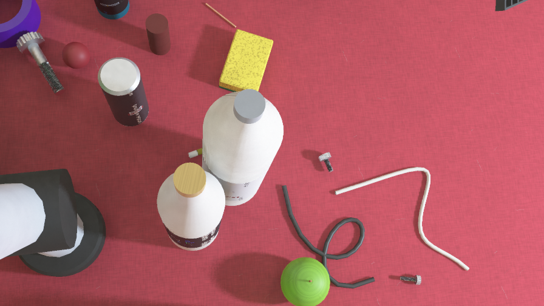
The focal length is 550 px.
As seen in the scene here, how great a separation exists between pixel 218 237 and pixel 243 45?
296mm

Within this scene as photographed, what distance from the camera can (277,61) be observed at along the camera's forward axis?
2.876ft

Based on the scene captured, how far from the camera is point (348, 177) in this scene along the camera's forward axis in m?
0.840

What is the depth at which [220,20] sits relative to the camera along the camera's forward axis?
0.883 m

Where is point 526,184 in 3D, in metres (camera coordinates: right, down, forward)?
(0.407, 0.050, 0.875)

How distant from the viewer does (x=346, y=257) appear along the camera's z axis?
2.628 feet

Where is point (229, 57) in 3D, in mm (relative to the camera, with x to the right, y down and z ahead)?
(-65, -147, 838)

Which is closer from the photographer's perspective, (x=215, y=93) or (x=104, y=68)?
(x=104, y=68)

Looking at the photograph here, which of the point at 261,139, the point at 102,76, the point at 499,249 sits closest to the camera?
the point at 261,139

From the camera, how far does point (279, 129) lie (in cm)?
58.8

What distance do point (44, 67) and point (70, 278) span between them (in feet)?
1.007

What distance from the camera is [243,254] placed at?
0.789 m

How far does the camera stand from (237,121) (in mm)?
536

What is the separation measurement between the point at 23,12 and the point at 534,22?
839mm

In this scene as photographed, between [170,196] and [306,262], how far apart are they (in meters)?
0.252

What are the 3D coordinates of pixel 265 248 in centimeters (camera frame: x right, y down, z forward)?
(-0.9, 13.9, 79.5)

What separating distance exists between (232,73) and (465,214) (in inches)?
16.61

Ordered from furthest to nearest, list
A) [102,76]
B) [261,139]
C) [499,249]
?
[499,249] → [102,76] → [261,139]

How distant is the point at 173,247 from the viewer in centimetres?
77.9

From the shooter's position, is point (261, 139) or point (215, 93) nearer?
point (261, 139)

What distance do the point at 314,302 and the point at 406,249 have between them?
17.9 cm

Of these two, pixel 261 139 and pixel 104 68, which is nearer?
pixel 261 139

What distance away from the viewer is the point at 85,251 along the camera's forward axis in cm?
72.8
